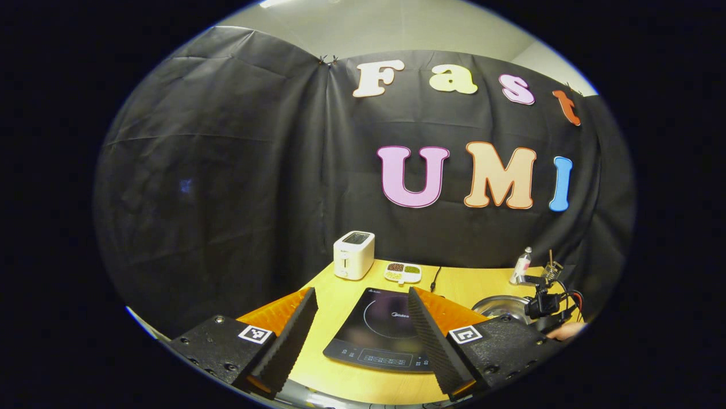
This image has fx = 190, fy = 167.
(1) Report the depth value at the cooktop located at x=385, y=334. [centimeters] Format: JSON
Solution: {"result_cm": 35.4}
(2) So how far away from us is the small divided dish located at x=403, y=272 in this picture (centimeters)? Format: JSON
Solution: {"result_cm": 69.2}
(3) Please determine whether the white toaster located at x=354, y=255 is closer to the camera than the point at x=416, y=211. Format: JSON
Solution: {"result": true}
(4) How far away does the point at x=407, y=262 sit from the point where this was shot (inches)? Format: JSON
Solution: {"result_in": 32.2}
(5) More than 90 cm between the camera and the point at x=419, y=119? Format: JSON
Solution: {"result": false}
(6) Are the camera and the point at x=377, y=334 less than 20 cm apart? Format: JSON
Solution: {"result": false}
